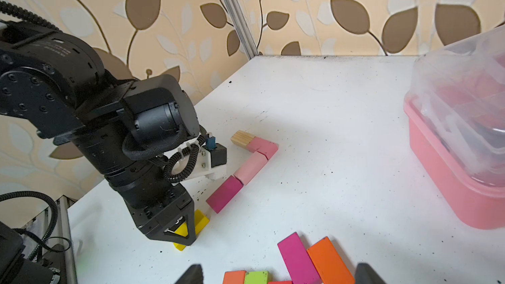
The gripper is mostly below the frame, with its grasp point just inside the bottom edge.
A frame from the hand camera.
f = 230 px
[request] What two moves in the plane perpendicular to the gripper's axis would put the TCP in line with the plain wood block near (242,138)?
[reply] 0.075 m to the left, 0.106 m down
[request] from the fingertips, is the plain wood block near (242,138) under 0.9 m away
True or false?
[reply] true
